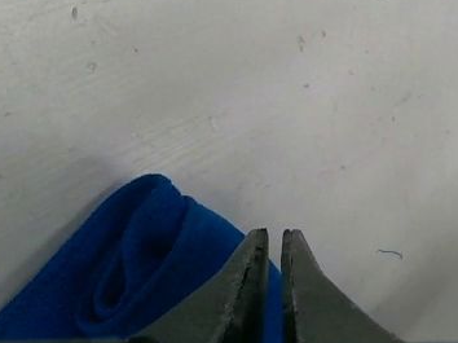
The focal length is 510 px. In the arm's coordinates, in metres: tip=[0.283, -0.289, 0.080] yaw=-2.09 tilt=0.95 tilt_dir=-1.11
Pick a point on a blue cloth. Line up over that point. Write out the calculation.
Blue cloth: at (150, 243)
Spot straight below the gripper: (197, 206)
Offset right in the picture ≈ -0.017 m
Offset up in the picture ≈ -0.012 m
Picture right, in the arm's axes = (cos(yaw), sin(yaw)) = (cos(-2.09), sin(-2.09)) = (-0.496, -0.868)
Picture up, in the arm's axes = (-sin(yaw), cos(yaw)) = (0.868, -0.496)
Move = offset right · picture right + offset up · picture up = -0.017 · (-0.496, -0.868) + (-0.012) · (0.868, -0.496) = (-0.002, 0.021) m
New position = tip + move = (0.283, -0.289) + (-0.002, 0.021) = (0.281, -0.268) m
Length of the move = √((-0.002)² + 0.021²) = 0.021 m
Already lined up (within 0.02 m)? 0.021 ≥ 0.02, so no
